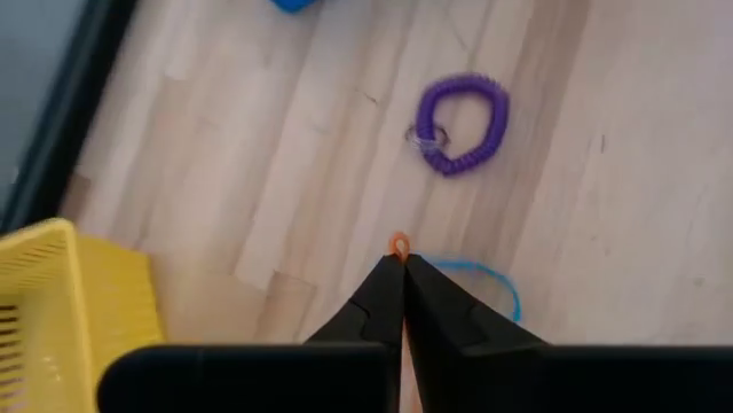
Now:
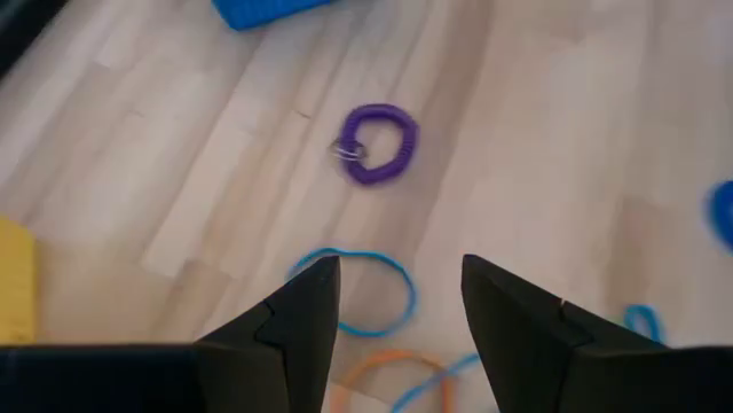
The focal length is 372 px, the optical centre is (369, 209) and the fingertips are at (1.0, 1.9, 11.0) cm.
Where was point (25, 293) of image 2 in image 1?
[150, 310]
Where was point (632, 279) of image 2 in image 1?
out of view
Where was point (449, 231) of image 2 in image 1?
[556, 222]
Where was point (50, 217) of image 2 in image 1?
[155, 236]
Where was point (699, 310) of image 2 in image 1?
out of view
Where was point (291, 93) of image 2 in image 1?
[357, 76]
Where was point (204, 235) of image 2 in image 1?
[287, 245]
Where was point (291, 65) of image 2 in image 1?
[354, 42]
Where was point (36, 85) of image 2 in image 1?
[124, 109]
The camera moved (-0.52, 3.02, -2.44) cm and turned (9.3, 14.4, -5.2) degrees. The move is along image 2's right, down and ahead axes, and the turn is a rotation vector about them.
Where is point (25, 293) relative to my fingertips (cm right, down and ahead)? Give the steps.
Same point in image 1: (150, 310)
Lens distortion: small
With the camera's turn undone = (150, 310) rotated by (-9.3, -14.4, 5.2) degrees = (-38, 379)
Parallax in y = 379 - 293 = 86 px
Pixels from centre = 379 - 209 = 170 px
Depth = (focal length · move down - pixels from centre · move ahead) / parallax = (372 · 3.02 - 170 · (-2.44)) / 86 = (1123.44 - (-414.8)) / 86 = 1538.24 / 86 = 17.9 cm
Right of the camera ≈ -16.8 cm
Down from the camera ≈ 4.1 cm
Offset = (right, down, depth) - fingertips = (-16.8, 4.1, 17.9) - (1.0, 1.9, 11.0) = (-17.8, 2.2, 6.9) cm
Between the fingers? no
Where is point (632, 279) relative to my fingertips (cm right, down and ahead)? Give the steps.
Same point in image 1: out of view, so can't triangulate
Estimated depth ≈ 21.6 cm
Right of the camera ≈ 15.5 cm
Down from the camera ≈ 4.1 cm
Offset = (right, down, depth) - fingertips = (15.5, 4.1, 21.6) - (1.0, 1.9, 11.0) = (14.5, 2.2, 10.6) cm
Between the fingers? no
